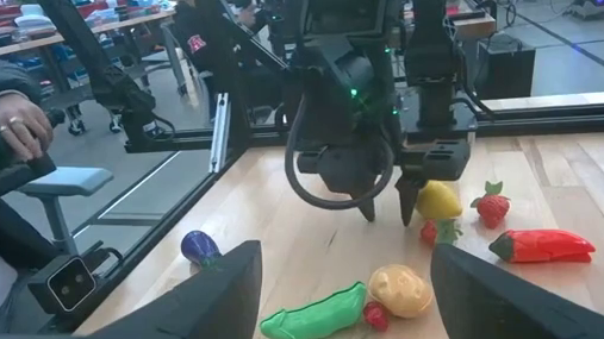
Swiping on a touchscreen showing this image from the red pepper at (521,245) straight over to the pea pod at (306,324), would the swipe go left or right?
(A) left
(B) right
A
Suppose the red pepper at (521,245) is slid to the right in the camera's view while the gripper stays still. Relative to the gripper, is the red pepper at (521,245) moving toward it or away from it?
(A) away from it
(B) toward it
A
